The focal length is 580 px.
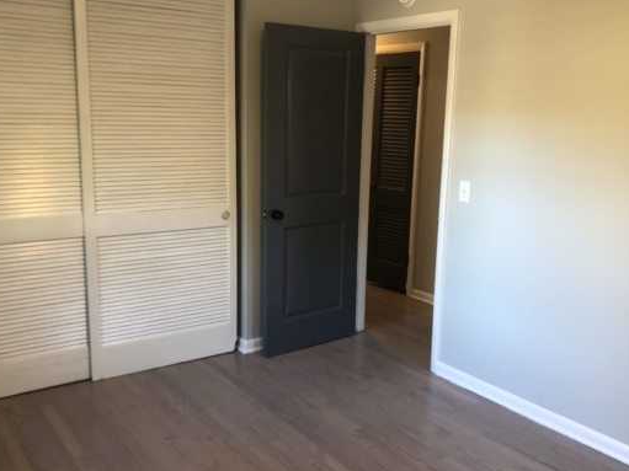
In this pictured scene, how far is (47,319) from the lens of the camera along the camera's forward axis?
3.14m

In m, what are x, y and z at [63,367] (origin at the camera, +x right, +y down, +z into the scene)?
(-1.40, 0.73, 3.22)

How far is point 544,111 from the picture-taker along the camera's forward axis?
2.86 metres

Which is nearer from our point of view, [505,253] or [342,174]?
[505,253]

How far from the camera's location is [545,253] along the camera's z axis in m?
2.92

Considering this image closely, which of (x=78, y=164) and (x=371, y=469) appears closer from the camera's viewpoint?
(x=371, y=469)

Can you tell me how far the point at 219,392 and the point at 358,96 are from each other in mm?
2045

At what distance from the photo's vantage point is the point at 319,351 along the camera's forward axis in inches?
153

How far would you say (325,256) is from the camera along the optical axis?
3.90 metres

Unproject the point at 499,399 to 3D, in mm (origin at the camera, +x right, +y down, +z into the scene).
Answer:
(1011, 897, 3236)

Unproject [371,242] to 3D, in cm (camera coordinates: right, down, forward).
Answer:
(52, 7, 542)

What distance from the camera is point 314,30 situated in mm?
3521

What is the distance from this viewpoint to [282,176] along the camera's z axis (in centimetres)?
358

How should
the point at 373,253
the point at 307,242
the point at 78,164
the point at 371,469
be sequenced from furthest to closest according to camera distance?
the point at 373,253 → the point at 307,242 → the point at 78,164 → the point at 371,469

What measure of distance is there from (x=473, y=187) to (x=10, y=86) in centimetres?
246

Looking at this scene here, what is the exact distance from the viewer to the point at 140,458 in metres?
2.62

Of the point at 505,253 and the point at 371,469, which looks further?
the point at 505,253

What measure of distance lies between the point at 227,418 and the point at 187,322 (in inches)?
32.0

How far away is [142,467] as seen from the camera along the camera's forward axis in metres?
2.55

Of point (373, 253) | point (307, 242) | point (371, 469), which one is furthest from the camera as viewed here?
point (373, 253)

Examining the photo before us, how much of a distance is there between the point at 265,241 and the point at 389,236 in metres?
1.93

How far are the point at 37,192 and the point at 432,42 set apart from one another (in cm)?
327

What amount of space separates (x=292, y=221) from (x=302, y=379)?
3.17 feet
